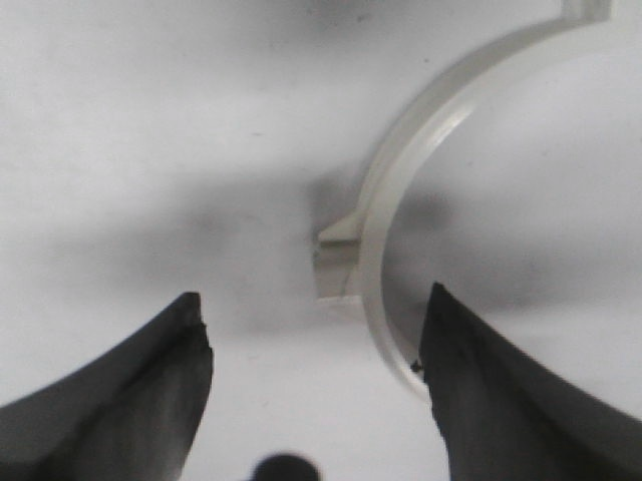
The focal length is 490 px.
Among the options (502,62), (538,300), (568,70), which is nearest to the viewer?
(502,62)

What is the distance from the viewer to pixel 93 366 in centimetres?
8.5

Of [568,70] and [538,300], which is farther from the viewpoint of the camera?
[538,300]

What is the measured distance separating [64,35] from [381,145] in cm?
8.4

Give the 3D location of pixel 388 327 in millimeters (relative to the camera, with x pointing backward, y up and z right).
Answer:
(-134, -30, 18)

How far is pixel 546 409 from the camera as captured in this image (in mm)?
73

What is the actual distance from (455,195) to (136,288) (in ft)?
0.322

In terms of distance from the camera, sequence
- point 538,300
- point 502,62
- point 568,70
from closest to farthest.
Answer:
1. point 502,62
2. point 568,70
3. point 538,300

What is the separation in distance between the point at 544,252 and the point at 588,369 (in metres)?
0.047

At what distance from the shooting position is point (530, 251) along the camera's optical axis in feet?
0.480

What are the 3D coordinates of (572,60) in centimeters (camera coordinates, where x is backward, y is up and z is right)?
(-12.6, 4.0, 6.3)

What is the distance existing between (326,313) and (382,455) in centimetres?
6.2

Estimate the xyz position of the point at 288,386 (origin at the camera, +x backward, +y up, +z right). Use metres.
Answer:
(-0.163, -0.056, -0.011)

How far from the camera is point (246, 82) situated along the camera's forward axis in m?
0.127

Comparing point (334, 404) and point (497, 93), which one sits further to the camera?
point (334, 404)

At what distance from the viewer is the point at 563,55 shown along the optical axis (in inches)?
4.16

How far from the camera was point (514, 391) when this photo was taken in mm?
80

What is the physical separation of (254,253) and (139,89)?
0.054 m

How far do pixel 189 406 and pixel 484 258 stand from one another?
9.1 centimetres

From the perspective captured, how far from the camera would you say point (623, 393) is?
0.165 m

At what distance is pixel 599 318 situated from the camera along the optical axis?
155 millimetres

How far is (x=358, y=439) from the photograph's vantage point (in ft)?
0.563

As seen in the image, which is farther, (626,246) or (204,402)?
(626,246)
